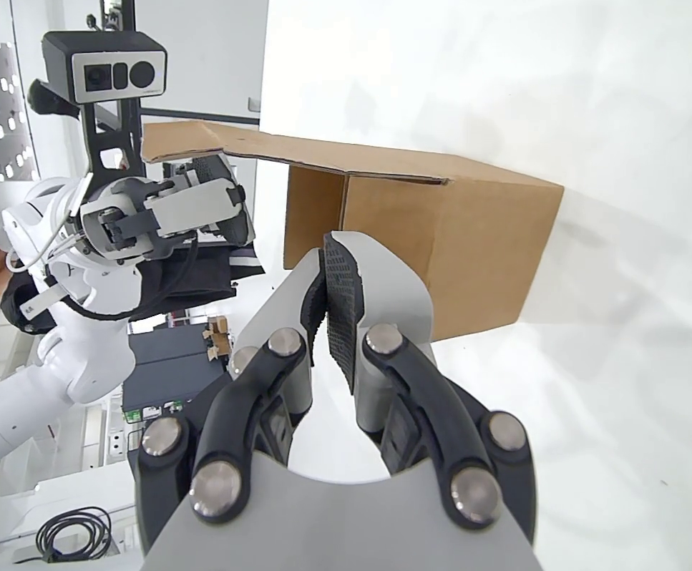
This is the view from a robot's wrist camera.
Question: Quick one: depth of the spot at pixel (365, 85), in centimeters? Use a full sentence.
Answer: The spot at pixel (365, 85) has a depth from the camera of 30.4 cm.

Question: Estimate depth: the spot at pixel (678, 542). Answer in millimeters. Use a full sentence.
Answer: Measured from the camera, the spot at pixel (678, 542) is 131 mm away.

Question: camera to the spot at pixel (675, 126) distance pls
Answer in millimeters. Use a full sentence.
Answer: From the lens, the spot at pixel (675, 126) is about 116 mm away.

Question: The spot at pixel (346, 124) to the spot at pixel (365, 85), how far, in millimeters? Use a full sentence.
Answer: The straight-line distance between the spot at pixel (346, 124) and the spot at pixel (365, 85) is 47 mm.

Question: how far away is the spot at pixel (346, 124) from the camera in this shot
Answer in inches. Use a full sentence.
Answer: The distance between the lens and the spot at pixel (346, 124) is 13.5 in.

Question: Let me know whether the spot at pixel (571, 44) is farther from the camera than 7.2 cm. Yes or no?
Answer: yes

